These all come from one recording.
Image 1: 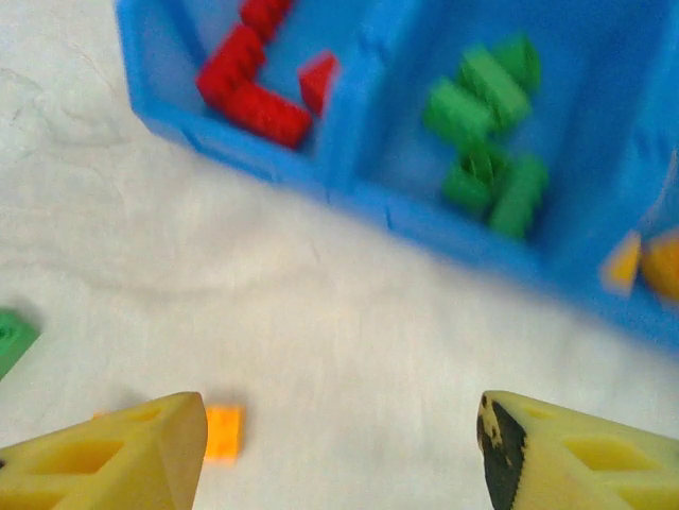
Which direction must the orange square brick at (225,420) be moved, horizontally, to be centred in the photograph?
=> right
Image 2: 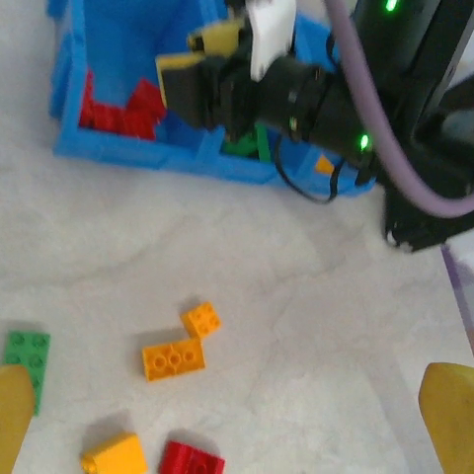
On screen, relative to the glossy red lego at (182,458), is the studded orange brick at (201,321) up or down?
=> up
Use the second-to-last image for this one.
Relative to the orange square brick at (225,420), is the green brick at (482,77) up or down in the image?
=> up
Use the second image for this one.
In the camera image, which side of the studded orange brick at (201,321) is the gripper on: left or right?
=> right
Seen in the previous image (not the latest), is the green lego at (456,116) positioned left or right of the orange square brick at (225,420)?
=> right
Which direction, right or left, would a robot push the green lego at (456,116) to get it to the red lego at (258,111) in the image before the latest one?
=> left
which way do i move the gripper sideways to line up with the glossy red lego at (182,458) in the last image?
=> left
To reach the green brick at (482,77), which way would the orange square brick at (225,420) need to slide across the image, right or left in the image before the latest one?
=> right
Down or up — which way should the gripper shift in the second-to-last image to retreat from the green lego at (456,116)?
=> down
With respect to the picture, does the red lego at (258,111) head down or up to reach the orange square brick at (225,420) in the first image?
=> down
